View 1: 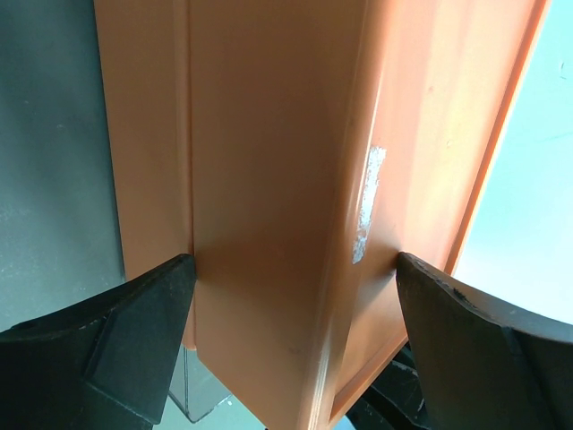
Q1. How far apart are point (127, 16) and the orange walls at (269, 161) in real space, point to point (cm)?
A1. 8.6 centimetres

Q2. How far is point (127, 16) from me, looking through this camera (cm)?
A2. 13.2 centimetres

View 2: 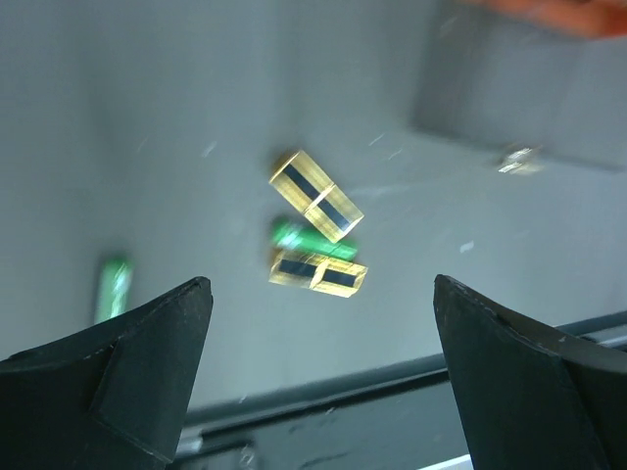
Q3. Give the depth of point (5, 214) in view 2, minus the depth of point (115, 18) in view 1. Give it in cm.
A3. 11.3 centimetres

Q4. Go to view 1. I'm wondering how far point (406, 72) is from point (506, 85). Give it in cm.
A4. 12.4 centimetres

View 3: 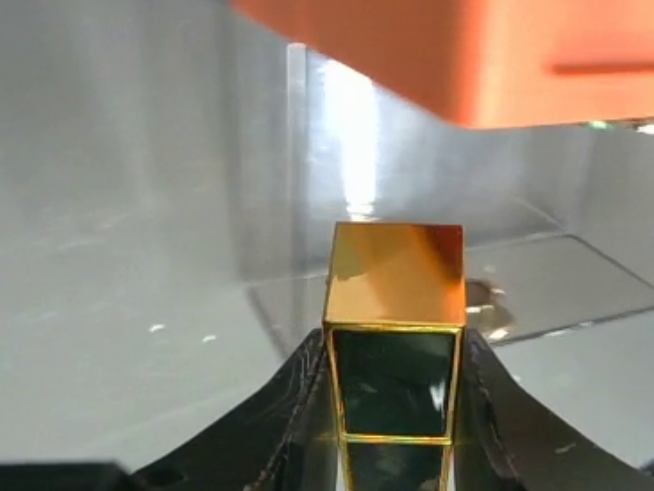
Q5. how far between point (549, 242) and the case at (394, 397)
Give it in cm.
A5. 21.8 centimetres

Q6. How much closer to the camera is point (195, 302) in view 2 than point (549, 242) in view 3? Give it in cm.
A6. 19.0 centimetres

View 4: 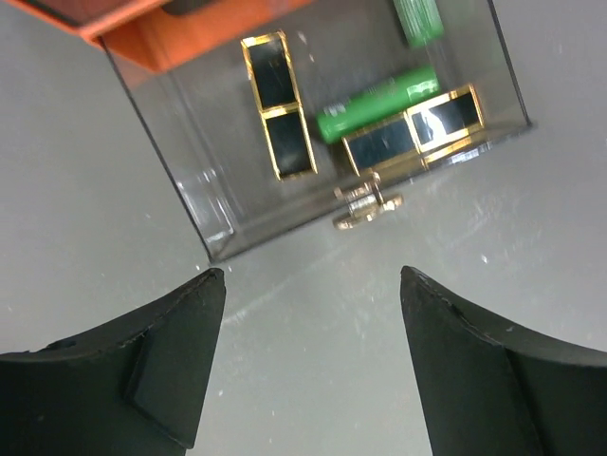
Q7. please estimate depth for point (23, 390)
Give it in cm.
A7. 5.1 centimetres

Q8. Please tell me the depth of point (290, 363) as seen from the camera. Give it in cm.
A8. 25.7 centimetres

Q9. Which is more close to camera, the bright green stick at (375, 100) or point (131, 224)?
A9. the bright green stick at (375, 100)

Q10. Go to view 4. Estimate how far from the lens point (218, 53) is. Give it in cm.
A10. 21.8 centimetres

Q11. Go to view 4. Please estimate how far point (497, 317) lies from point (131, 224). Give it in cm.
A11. 22.0 centimetres

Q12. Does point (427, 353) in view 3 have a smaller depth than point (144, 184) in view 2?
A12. yes

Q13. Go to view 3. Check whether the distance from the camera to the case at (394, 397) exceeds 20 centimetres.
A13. no

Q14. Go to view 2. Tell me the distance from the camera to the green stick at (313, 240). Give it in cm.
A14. 30.1 centimetres

